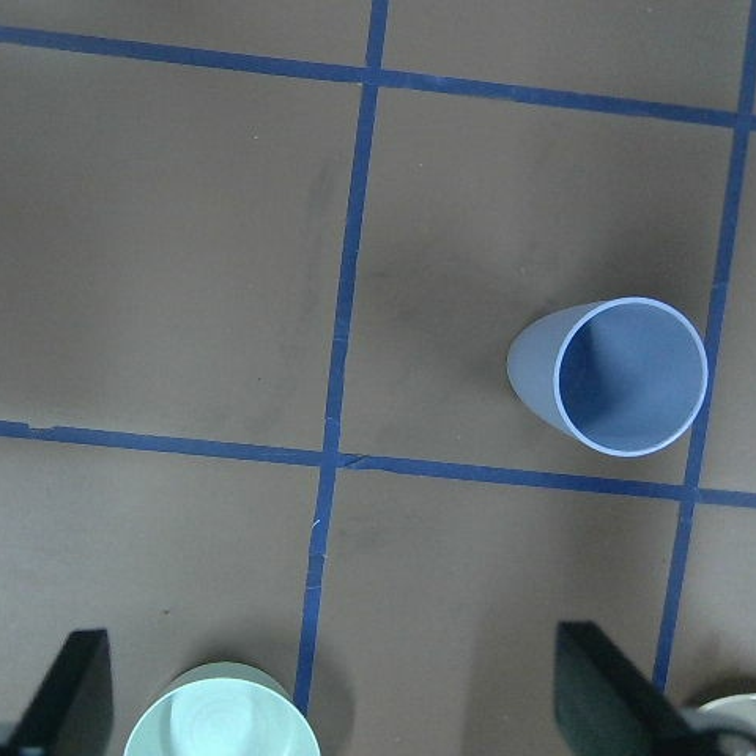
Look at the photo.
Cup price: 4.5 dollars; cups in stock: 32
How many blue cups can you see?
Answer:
There is one blue cup.
Operator question: how far should I jog the arm left/right and up/down to center on the mint-green bowl near (222,717)? Reply in plain English.
Answer:
0.048 m to the left and 0.194 m down.
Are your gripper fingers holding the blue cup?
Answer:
No, they aren't.
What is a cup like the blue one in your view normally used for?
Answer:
Holding drinks.
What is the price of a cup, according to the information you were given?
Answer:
4.5 dollars.
